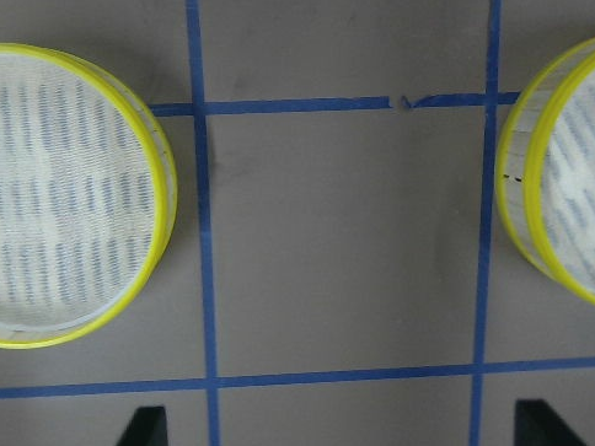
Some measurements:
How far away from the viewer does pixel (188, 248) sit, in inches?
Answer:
18.9
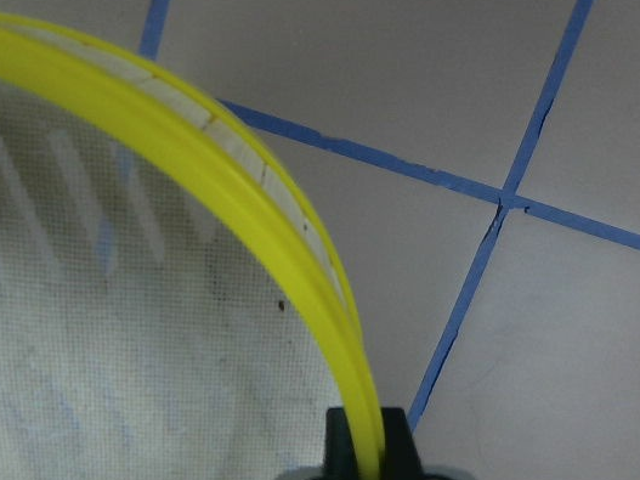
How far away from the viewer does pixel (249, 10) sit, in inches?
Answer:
12.5
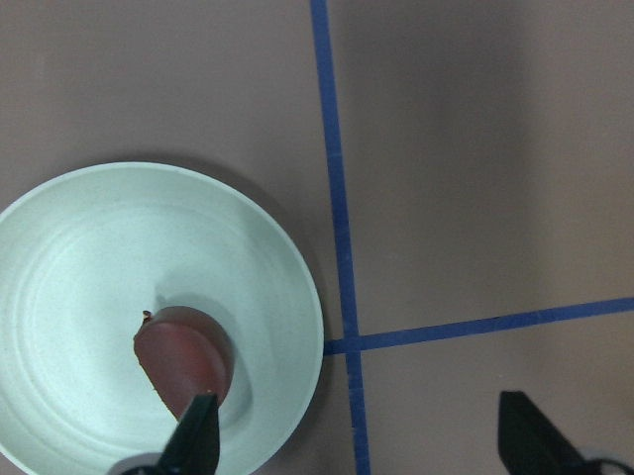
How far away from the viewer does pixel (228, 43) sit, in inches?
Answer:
10.4
